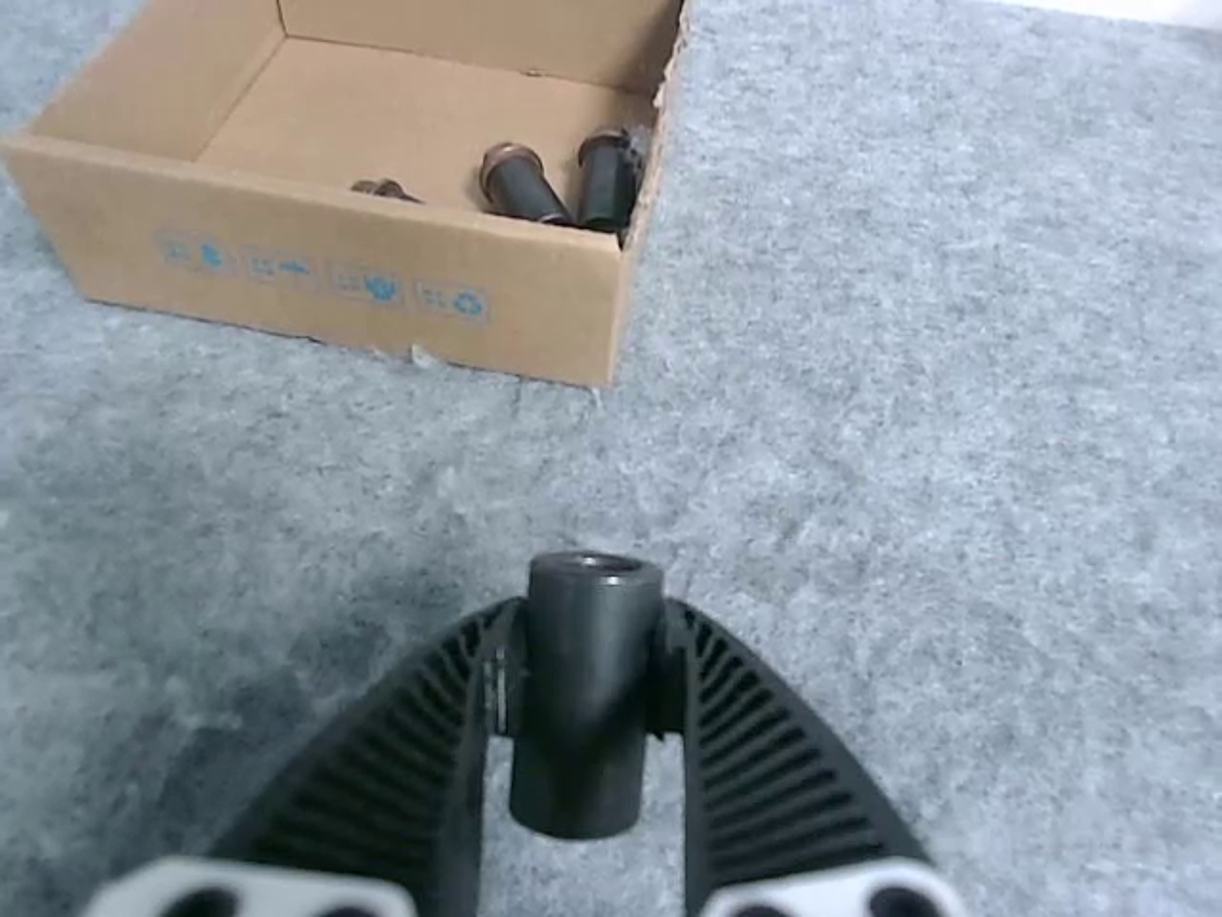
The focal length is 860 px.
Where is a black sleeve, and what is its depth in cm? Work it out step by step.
Pixel: (579, 717)
Endpoints: (506, 685), (650, 704)
Size in the image = sqrt((650 - 506)^2 + (704 - 685)^2) = 145 px
Real size ≈ 2.1 cm
Distance = focal length * real size / size in the image = 860 * 2.1 / 145 = 12.5 cm
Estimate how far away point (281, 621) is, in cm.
18.9
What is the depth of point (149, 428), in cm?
21.6
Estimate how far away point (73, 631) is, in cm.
18.4
